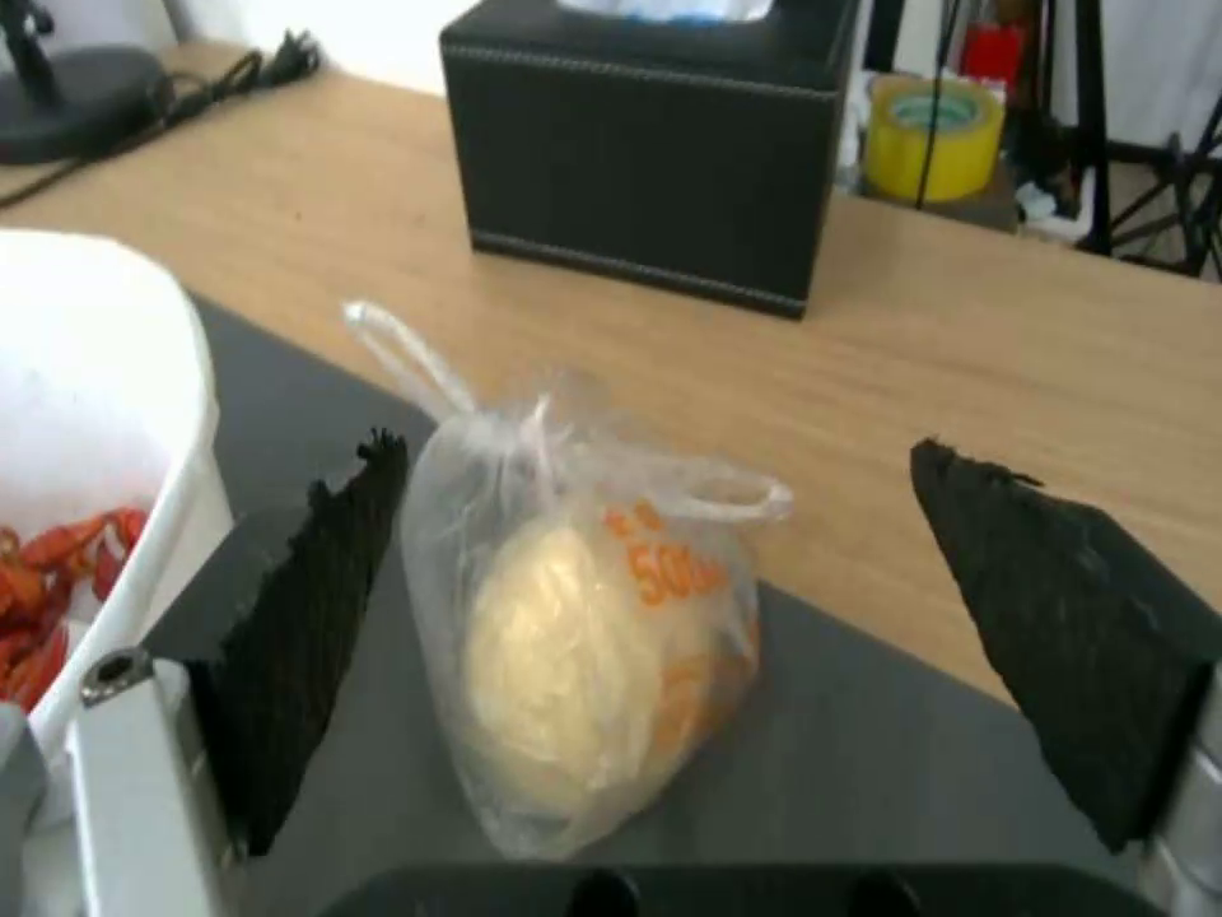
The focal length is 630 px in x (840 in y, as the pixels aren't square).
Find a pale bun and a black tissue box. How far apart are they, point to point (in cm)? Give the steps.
Pale bun: at (587, 638), depth ≈ 16.9 cm
Black tissue box: at (648, 140), depth ≈ 30.6 cm
Difference across the image ≈ 15.6 cm
Depth difference = 30.6 - 16.9 = 13.7 cm
Total distance = sqrt(difference across the image^2 + depth difference^2) = sqrt(15.6^2 + 13.7^2) = 20.8 cm
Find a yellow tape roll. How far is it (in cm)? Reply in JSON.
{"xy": [945, 136], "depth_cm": 60.2}
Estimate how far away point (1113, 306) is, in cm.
32.2
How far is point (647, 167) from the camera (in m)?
0.314
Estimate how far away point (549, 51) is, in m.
0.300
